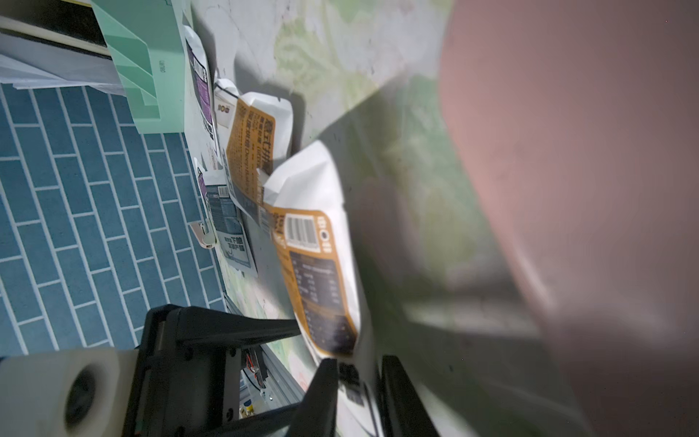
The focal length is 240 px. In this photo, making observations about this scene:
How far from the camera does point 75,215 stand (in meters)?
0.558

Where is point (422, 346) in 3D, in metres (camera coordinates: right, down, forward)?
(0.026, 0.041, 0.089)

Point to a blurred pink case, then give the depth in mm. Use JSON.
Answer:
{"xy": [586, 189], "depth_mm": 45}

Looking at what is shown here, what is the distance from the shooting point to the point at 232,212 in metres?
0.281

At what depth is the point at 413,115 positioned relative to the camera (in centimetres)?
7.1

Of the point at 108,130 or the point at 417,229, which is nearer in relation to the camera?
the point at 417,229

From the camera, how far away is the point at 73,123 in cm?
56.1

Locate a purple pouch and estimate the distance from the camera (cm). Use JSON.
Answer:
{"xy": [199, 83], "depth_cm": 27.5}

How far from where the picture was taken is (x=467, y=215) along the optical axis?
6.4 centimetres

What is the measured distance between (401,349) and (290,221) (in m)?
0.065

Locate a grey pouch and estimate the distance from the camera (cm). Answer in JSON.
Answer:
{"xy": [226, 223], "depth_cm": 29.9}

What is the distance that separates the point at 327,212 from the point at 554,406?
0.073 metres

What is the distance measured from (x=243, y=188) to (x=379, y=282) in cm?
11.9

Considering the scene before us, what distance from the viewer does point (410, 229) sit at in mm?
81

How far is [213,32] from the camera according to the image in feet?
0.686

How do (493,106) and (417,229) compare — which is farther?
(417,229)

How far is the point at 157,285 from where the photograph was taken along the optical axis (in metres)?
0.644

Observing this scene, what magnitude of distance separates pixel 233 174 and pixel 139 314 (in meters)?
0.682

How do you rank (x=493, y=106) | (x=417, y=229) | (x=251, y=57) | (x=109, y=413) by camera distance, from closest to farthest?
(x=493, y=106), (x=417, y=229), (x=109, y=413), (x=251, y=57)

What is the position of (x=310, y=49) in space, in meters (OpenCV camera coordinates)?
(-0.017, -0.069, 0.103)

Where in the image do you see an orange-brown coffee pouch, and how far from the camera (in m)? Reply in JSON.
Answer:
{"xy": [314, 265], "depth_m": 0.086}
